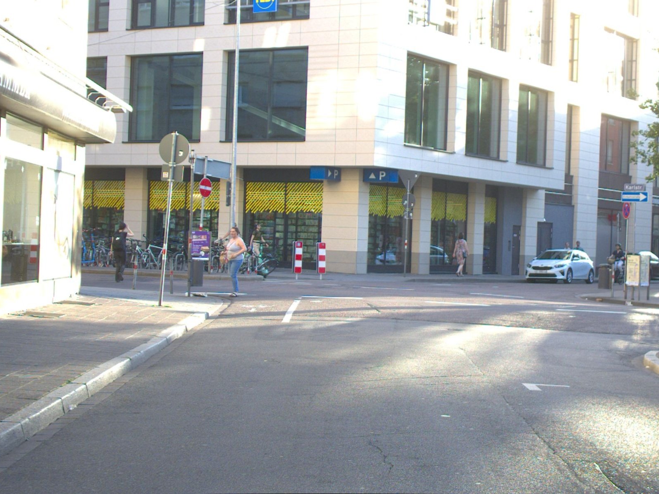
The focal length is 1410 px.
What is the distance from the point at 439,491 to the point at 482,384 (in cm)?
636

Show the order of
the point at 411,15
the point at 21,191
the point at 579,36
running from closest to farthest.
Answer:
the point at 21,191 < the point at 411,15 < the point at 579,36

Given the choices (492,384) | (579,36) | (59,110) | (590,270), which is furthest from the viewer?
(579,36)

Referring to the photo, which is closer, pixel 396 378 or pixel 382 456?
pixel 382 456

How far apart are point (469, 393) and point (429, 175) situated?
37.4 meters

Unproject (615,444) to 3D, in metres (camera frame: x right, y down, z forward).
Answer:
(2.13, 1.46, 10.50)

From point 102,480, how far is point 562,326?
17.4 metres

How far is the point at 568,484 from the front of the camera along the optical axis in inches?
340

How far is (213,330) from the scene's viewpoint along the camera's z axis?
2149 centimetres

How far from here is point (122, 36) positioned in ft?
182

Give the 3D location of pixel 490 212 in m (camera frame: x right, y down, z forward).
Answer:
(6.74, -1.45, 59.13)

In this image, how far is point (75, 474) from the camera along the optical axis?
28.5 feet

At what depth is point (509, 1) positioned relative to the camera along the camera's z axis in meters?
58.5

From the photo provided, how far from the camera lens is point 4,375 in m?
13.1

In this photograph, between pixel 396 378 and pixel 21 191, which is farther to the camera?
pixel 21 191

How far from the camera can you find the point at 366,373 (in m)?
15.1

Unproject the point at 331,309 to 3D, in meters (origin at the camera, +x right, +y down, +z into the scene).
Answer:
(0.04, 1.19, 26.93)

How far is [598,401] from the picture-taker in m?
13.3

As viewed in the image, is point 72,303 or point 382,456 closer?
point 382,456

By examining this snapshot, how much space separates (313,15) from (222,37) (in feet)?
12.5

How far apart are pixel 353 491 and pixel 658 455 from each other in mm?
2878

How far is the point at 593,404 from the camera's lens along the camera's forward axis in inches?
515

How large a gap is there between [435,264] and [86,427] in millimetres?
44652
